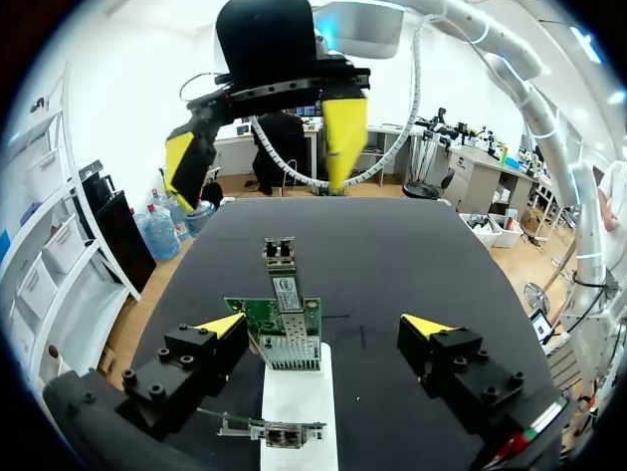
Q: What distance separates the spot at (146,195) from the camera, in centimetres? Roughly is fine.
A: 168
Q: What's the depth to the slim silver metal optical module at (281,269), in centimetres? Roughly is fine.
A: 11
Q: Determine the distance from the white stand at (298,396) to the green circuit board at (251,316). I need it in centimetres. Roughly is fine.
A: 13
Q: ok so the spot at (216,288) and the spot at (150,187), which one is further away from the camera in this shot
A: spot at (150,187)
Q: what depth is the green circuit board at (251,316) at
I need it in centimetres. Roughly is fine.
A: 14
